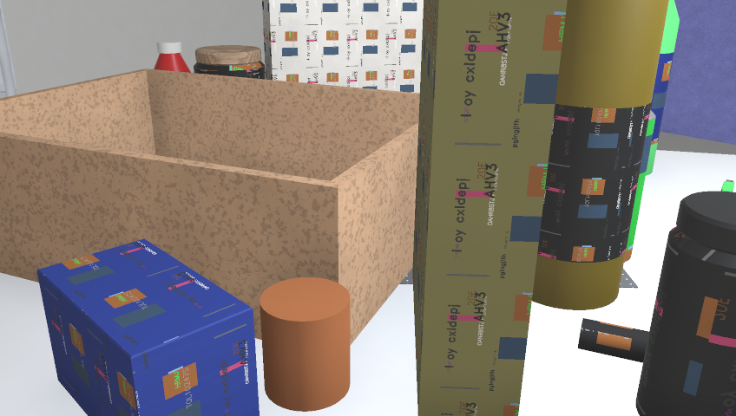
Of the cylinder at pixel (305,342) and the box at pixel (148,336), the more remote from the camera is the cylinder.
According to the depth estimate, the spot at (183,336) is 307 millimetres from the camera.
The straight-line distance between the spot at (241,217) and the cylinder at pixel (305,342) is 101 millimetres.
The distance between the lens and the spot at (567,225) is 464 millimetres.
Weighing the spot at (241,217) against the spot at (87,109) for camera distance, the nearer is the spot at (241,217).
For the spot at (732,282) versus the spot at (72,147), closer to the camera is the spot at (732,282).
